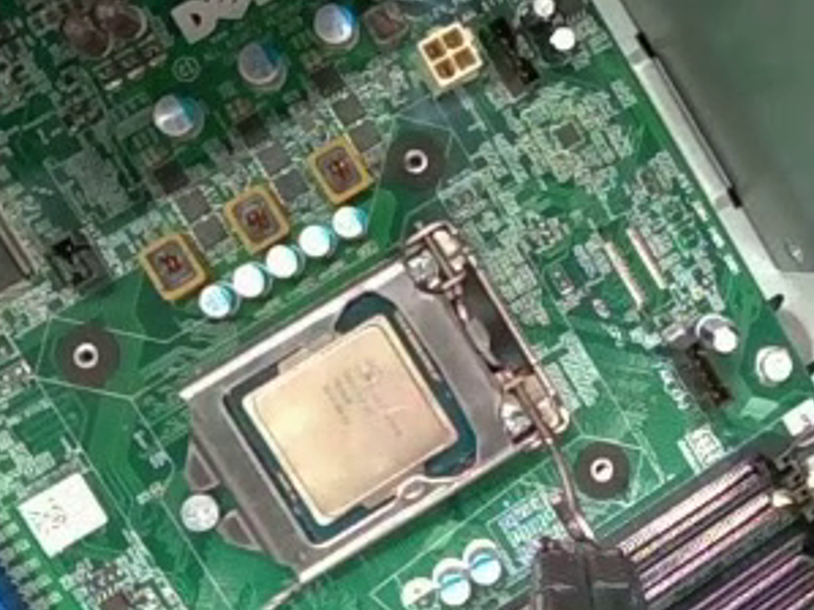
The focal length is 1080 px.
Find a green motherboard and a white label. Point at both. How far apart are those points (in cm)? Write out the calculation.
Green motherboard: at (25, 213), depth ≈ 20.8 cm
White label: at (61, 513), depth ≈ 20.8 cm
Difference across the image ≈ 5.9 cm
Depth difference = 20.8 − 20.8 = 0.0 cm
Total distance = √(difference across the image² + depth difference²) = √(5.9² + 0.0²) = 5.9 cm
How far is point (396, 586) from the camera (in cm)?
22.0
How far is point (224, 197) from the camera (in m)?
0.215
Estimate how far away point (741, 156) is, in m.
0.230
